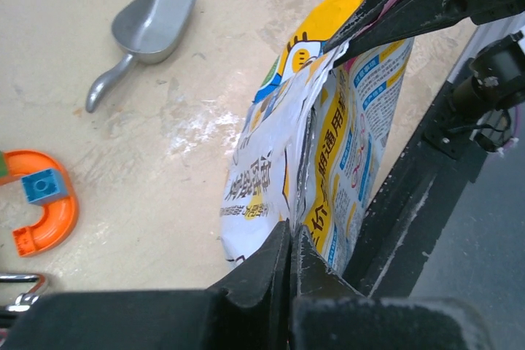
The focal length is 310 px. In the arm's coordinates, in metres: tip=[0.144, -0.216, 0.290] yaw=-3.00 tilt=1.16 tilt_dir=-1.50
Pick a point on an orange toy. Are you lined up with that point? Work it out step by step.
Orange toy: pixel (37, 237)
Spot straight below the gripper: (263, 259)
Gap right in the picture ≈ -0.257 m
Gap up in the picture ≈ 0.018 m
Picture right, in the arm's axes = (cos(yaw), sin(yaw)) = (cos(-3.00), sin(-3.00)) = (-0.990, -0.141)
Picture up, in the arm's axes = (-sin(yaw), cos(yaw)) = (0.141, -0.990)
Move = gap right · picture right + gap up · picture up = -0.257 · (-0.990, -0.141) + 0.018 · (0.141, -0.990) = (0.257, 0.018) m
New position = tip + move = (0.144, -0.216) + (0.257, 0.018) = (0.401, -0.198) m
Length of the move = √(0.257² + 0.018²) = 0.258 m
Lined up (within 0.02 m)? 0.258 ≥ 0.02, so no
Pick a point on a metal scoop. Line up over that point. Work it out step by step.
Metal scoop: pixel (149, 25)
Spot straight below the gripper: (263, 259)
Gap right in the picture ≈ -0.178 m
Gap up in the picture ≈ 0.315 m
Picture right, in the arm's axes = (cos(yaw), sin(yaw)) = (cos(-3.00), sin(-3.00)) = (-0.990, -0.141)
Picture up, in the arm's axes = (-sin(yaw), cos(yaw)) = (0.141, -0.990)
Move = gap right · picture right + gap up · picture up = -0.178 · (-0.990, -0.141) + 0.315 · (0.141, -0.990) = (0.221, -0.287) m
New position = tip + move = (0.144, -0.216) + (0.221, -0.287) = (0.365, -0.503) m
Length of the move = √(0.221² + (-0.287)²) = 0.362 m
Lined up already (within 0.02 m)? 0.362 ≥ 0.02, so no
